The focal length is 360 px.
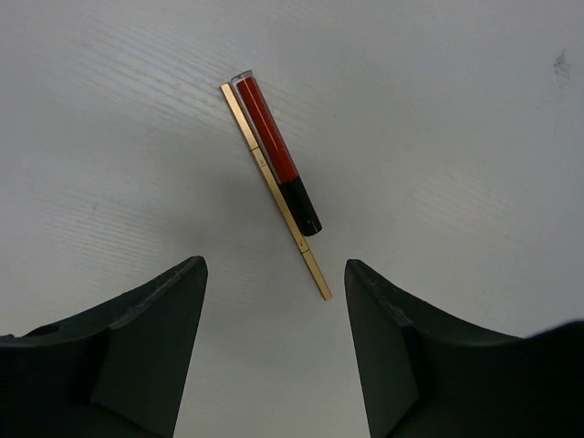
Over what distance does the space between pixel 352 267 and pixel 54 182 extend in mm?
169

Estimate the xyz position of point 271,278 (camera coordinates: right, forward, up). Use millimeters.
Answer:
(-11, 235, -36)

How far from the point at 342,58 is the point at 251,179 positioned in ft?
0.30

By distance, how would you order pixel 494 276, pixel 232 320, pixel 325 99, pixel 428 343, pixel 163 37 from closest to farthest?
pixel 428 343, pixel 163 37, pixel 325 99, pixel 232 320, pixel 494 276

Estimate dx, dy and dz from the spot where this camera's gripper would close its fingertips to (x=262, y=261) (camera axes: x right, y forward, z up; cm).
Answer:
(-1.1, 8.1, -0.7)

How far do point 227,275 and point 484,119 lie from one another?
202mm

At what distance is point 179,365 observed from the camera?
118 millimetres

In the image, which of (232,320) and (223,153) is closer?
(223,153)

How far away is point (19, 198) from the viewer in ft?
0.63

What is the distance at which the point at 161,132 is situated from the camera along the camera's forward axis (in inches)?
7.88

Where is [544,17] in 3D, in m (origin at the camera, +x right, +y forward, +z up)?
(0.170, 0.234, 0.137)

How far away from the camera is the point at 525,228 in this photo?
0.887 ft

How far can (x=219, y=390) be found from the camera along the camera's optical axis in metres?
0.25

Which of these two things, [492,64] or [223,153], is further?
[492,64]

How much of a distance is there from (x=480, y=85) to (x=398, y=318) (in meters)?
0.21

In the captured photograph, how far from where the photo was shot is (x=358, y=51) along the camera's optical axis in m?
0.21

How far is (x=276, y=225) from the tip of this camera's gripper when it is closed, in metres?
0.08

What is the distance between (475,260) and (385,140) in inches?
4.68

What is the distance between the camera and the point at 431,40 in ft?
0.72

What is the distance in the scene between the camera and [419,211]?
9.72 inches

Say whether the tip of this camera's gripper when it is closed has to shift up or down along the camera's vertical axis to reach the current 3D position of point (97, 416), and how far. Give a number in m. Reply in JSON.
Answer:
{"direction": "down", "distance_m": 0.021}

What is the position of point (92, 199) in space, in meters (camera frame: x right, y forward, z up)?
(-0.111, 0.201, 0.014)

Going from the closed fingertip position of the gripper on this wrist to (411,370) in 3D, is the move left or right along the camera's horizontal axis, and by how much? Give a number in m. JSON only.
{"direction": "right", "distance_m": 0.031}

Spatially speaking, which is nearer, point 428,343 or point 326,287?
point 428,343

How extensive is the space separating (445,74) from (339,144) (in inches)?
3.29

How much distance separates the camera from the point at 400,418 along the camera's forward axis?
81mm

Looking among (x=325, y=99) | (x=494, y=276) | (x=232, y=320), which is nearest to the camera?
(x=325, y=99)
